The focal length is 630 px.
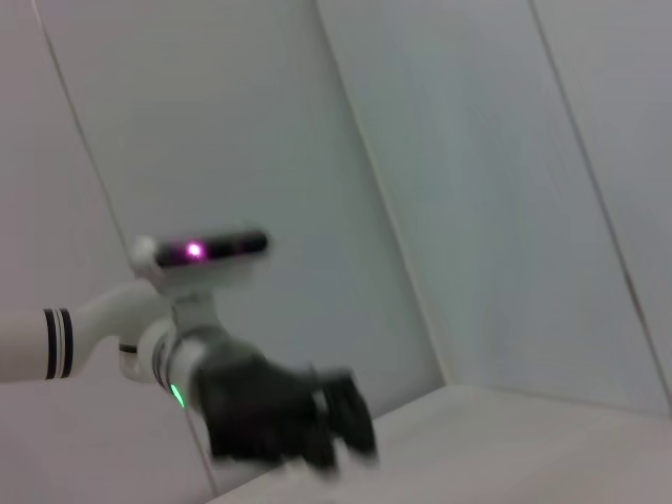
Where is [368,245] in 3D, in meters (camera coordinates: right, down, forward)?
(0.034, -0.012, 0.860)

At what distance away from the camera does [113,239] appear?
717 millimetres

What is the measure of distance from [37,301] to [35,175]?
13.5 cm

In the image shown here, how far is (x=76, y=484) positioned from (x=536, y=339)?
0.516m

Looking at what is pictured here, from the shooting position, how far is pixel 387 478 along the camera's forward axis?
654 millimetres

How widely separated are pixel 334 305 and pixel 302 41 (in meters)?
0.349

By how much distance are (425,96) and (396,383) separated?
15.24 inches

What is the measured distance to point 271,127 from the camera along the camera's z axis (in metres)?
0.811

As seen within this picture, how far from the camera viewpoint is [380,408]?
0.854m

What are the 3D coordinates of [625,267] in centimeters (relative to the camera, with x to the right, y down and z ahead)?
(24.5, 1.2, 55.8)

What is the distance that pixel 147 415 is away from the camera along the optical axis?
719 mm

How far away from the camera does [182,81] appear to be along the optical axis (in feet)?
2.513

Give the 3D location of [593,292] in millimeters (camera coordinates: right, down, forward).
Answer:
(234, 36, 599)

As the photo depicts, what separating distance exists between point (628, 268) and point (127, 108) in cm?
55.7

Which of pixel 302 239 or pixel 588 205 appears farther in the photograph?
pixel 302 239

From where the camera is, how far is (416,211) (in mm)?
795

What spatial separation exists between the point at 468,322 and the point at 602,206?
0.887ft

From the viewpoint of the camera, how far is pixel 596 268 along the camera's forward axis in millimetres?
586

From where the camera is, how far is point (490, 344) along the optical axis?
2.500 ft

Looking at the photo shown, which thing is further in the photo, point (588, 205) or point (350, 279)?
point (350, 279)

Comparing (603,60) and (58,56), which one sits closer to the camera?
(603,60)
